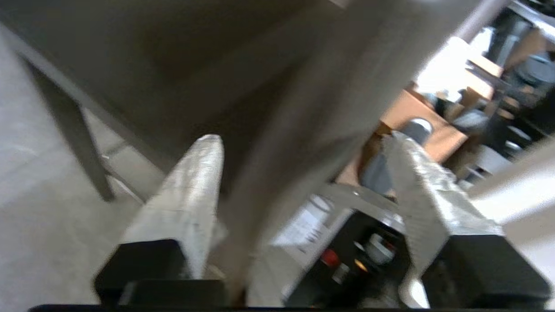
How far off is the spot at x=146, y=9 from whoever took this picture? Report lengths in centimeters. Answer: approximately 37.8 cm
Who is nearer to the camera, the spot at x=111, y=237 or the spot at x=12, y=81? Answer: the spot at x=111, y=237
Which sits closer to the camera, the spot at x=356, y=198 or the spot at x=93, y=57, in this frame? Answer: the spot at x=93, y=57
depth check: the spot at x=507, y=18 beyond the spot at x=59, y=71? (yes/no) Answer: yes
